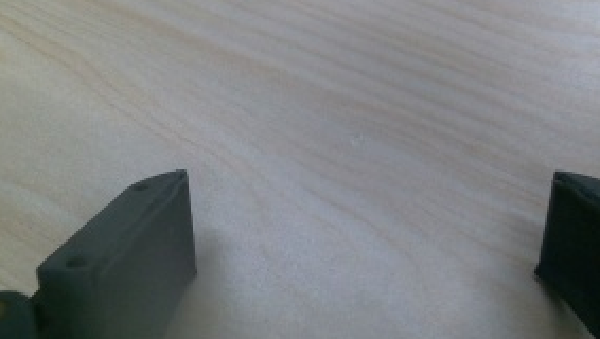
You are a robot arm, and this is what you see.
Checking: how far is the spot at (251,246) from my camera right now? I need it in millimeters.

About 106 mm

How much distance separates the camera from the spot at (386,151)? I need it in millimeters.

About 116 mm

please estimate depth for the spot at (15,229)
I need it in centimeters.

About 11.1 cm

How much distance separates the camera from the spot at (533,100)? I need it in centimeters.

About 12.1 cm

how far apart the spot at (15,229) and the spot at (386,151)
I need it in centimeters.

About 9.0 cm

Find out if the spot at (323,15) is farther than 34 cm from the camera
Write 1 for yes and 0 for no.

0

